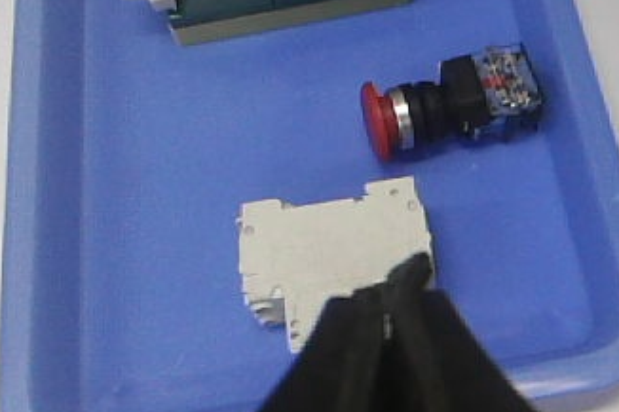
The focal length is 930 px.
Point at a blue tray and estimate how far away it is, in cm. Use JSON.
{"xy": [137, 361], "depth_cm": 39.0}
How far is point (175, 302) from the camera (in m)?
0.40
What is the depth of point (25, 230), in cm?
39.7
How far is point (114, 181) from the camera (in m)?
0.43
